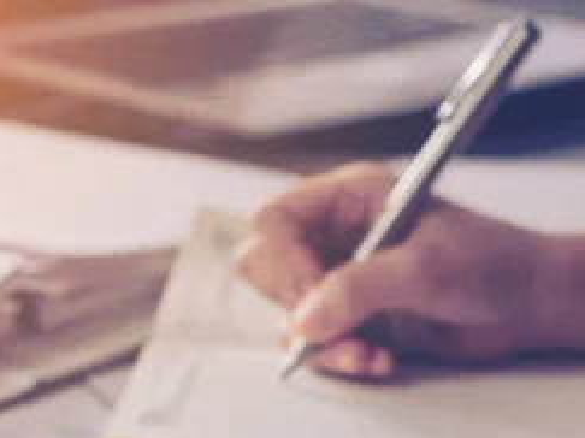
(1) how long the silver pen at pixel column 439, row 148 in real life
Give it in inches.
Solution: 5.3 in
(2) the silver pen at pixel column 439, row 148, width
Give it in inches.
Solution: 0.4 in
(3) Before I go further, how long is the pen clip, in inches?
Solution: 1.6 in
